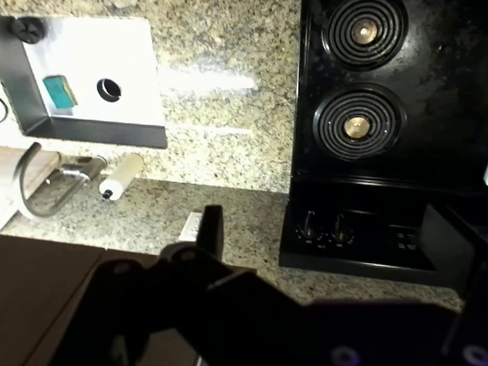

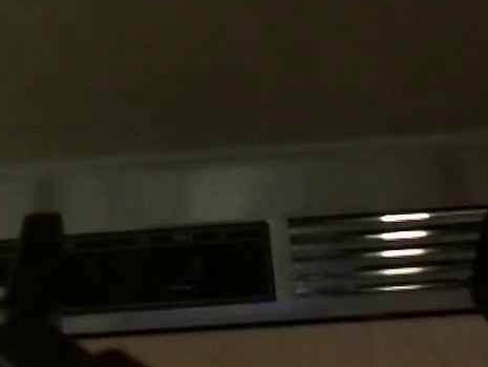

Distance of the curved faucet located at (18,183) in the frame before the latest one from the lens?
927mm.
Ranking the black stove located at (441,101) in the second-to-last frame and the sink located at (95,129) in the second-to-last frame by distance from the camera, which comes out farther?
The sink.
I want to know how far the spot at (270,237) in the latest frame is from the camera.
291mm.
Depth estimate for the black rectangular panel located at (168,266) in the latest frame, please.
285mm.
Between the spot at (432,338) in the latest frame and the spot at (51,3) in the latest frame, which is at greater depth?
The spot at (432,338) in the latest frame.
